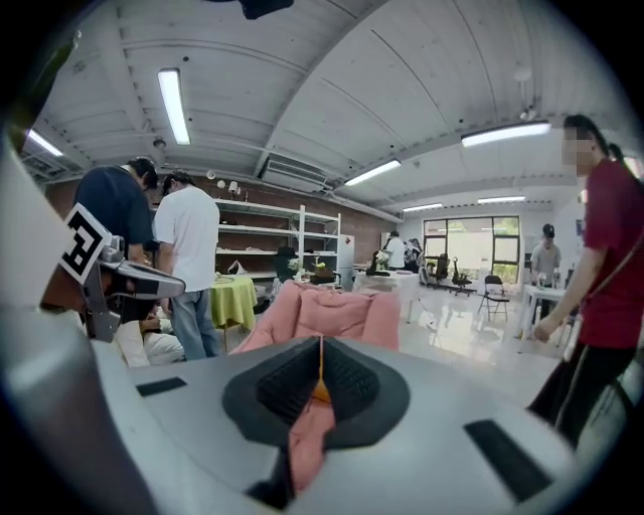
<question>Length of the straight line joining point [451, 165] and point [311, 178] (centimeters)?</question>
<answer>Somewhere around 290.6 centimeters.</answer>
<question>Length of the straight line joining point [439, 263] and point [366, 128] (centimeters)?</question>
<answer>Somewhere around 476.3 centimeters.</answer>
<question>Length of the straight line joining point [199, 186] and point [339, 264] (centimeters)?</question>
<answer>Somewhere around 348.5 centimeters.</answer>
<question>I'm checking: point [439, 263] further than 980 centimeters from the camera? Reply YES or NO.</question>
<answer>NO.</answer>
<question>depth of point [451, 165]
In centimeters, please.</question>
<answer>It's 220.2 centimeters away.</answer>
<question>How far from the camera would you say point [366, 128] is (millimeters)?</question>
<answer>1759 millimeters.</answer>
